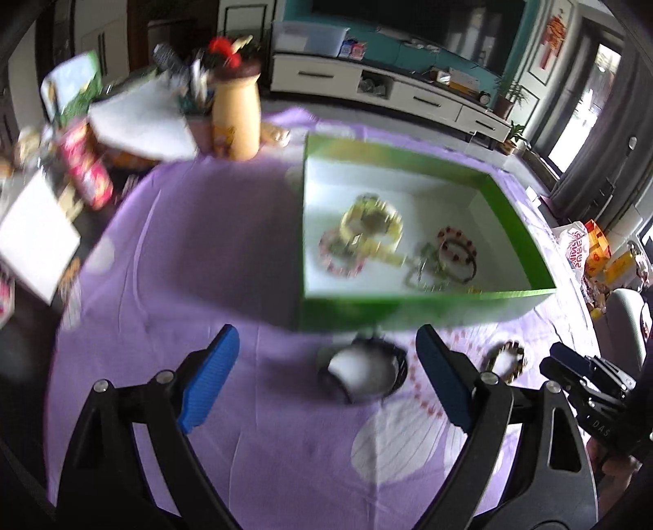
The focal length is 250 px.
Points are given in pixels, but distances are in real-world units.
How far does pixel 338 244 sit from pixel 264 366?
5.68 inches

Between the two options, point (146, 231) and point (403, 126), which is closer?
point (146, 231)

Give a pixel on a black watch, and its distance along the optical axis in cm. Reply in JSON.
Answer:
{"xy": [363, 373], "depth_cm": 19.1}

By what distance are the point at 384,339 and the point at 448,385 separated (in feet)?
0.39

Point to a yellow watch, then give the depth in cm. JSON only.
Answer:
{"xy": [374, 228], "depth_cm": 27.4}

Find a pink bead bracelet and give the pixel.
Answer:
(341, 257)

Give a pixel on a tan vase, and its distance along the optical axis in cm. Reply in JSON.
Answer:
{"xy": [237, 118], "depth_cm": 28.1}

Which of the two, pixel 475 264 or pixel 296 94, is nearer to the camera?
pixel 475 264

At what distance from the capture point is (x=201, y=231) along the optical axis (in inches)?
9.69

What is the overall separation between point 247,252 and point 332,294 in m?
0.13

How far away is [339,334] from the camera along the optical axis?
0.21m

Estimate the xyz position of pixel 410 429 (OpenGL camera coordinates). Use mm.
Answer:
(71, -144, -166)

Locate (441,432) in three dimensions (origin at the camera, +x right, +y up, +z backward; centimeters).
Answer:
(10.2, -15.5, -16.5)

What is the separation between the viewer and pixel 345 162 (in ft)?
0.97

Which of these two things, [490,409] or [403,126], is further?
[403,126]

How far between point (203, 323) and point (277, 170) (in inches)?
9.00

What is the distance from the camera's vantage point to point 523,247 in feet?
0.81

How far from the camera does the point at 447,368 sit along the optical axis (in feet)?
0.26

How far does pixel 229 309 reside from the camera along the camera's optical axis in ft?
0.67

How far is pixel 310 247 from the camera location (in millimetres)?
256

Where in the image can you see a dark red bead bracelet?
(457, 251)

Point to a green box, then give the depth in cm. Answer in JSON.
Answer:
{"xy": [412, 316], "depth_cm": 18.2}

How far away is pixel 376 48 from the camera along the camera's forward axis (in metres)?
1.41
